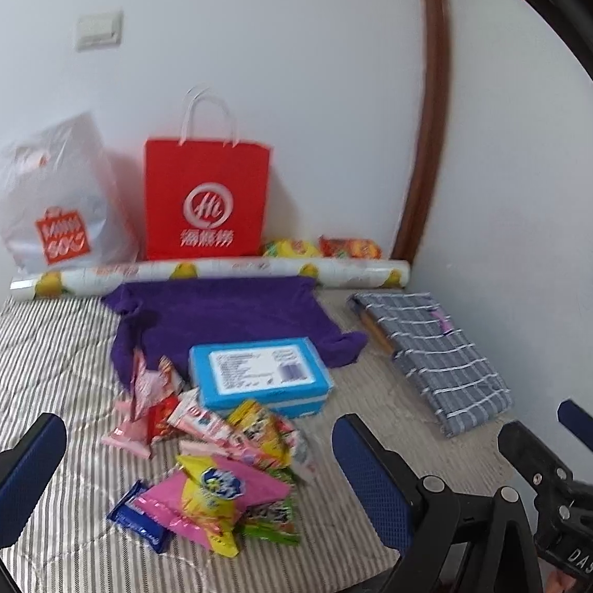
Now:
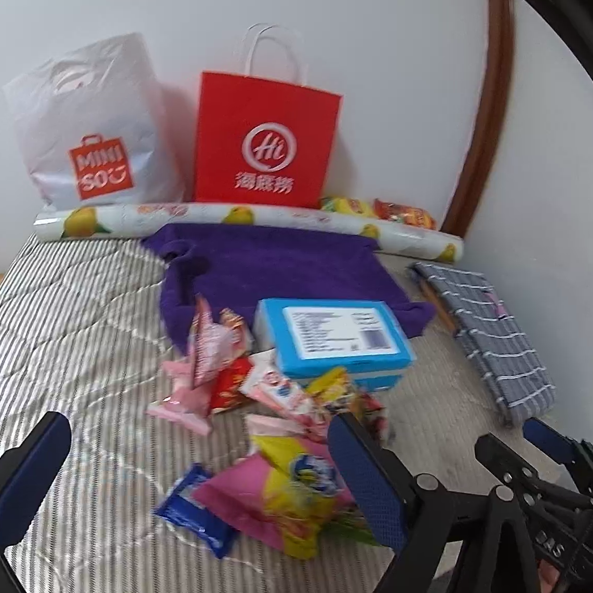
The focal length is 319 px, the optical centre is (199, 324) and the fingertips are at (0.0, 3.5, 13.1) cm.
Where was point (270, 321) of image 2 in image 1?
[196, 365]
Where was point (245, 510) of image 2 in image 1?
[176, 515]
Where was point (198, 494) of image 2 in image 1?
[139, 502]
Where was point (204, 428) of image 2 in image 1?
[146, 453]
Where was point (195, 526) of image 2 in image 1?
[138, 528]
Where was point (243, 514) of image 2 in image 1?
[175, 518]
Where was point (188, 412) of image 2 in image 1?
[131, 440]
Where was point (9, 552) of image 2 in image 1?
[1, 552]
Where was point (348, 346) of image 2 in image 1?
[264, 380]
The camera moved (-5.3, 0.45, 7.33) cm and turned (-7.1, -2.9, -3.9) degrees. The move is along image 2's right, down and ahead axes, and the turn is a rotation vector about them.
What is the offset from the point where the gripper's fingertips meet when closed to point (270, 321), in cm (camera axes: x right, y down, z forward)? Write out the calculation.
Match in image 1: (196, 365)
Lens distortion: small
Without the rotation = (196, 365) rotated by (7.1, 2.9, 3.9) degrees = (211, 326)
Disparity in x = 211 − 270 = -59 px
Pixels from centre = 211 − 199 = 12 px
Depth = (focal length × move right − pixels from centre × move ahead) / disparity = (319 × (-5.3) − 12 × 7.33) / (-59) = (-1690.7 − 87.96) / (-59) = -1778.66 / (-59) = 30.1 cm
Right of the camera = (x − centre x) × depth / focal length = (270 − 199) × 30.1 / 319 = 6.7 cm
Down from the camera = (y − centre y) × depth / focal length = (321 − 324) × 30.1 / 319 = -0.3 cm
From the fingertips = (right, down, depth) − fingertips = (6.7, -0.3, 30.1) − (0.0, 3.5, 13.1) = (6.7, -3.8, 17.0) cm
Would the fingertips close on that exact spot? no
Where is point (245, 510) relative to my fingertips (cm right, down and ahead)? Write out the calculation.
Match in image 1: (176, 515)
Lens distortion: too large to triangulate
Depth by eye ≈ 20.4 cm
Right of the camera ≈ 3.4 cm
Down from the camera ≈ 13.6 cm
From the fingertips = (right, down, depth) − fingertips = (3.4, 13.6, 20.4) − (0.0, 3.5, 13.1) = (3.4, 10.1, 7.3) cm
Would the fingertips close on that exact spot? no
